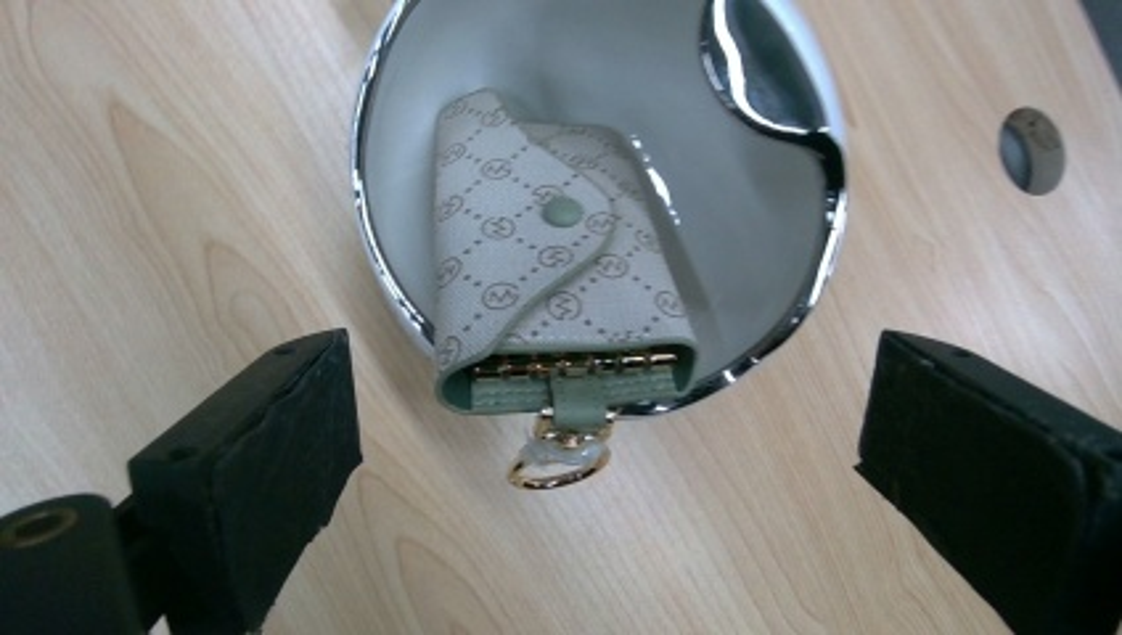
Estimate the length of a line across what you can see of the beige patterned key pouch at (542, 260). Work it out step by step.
True size ≈ 6.0 cm
Endpoints: (437, 260), (665, 260)
Size in pixels = 665 - 437 = 228 px
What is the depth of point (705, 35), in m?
0.13
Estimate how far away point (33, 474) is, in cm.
18.2
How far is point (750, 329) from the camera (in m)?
0.16
